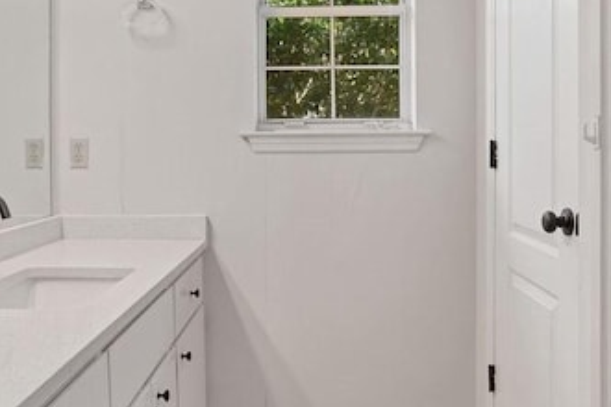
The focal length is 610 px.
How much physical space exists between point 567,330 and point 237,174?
128cm

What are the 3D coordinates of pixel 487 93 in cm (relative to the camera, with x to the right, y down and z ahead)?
(66, -40, 220)

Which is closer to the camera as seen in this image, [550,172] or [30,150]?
[550,172]

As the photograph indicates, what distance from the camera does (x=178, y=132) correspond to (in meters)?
2.36

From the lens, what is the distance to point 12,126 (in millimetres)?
2072

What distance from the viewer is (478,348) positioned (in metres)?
2.41

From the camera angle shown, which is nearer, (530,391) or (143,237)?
(530,391)

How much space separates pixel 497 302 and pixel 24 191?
1.71m

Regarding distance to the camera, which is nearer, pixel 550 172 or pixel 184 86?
pixel 550 172

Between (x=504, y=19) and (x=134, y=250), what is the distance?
1.49 m

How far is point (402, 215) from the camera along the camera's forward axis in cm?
239

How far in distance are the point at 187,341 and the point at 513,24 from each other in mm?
1498

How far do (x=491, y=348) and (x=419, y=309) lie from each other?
0.30 m

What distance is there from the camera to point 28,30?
2.14m

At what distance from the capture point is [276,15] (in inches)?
94.7

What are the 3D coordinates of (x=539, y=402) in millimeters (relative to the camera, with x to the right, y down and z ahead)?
(676, 570, 1843)

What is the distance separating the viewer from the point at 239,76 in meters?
2.34

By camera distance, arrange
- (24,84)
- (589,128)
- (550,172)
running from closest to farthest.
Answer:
(589,128)
(550,172)
(24,84)

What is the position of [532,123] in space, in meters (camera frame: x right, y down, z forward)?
(0.68, -0.24, 1.83)

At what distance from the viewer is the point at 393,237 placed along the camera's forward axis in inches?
94.4

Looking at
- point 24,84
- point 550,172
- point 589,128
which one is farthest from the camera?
point 24,84

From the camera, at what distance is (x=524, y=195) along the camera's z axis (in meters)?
1.90

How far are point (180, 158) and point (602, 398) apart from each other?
1694mm
